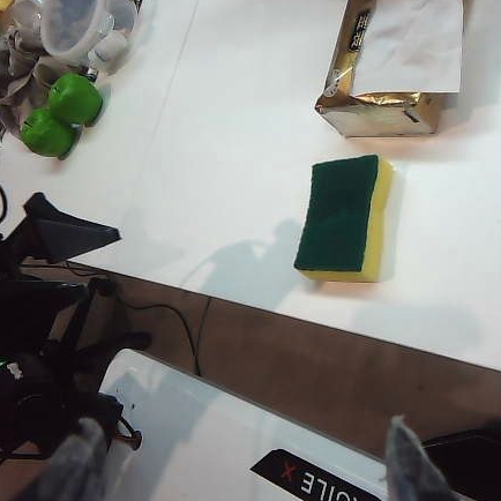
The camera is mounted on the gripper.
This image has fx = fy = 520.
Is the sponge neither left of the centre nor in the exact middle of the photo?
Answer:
yes
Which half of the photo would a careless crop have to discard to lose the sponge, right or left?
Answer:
right
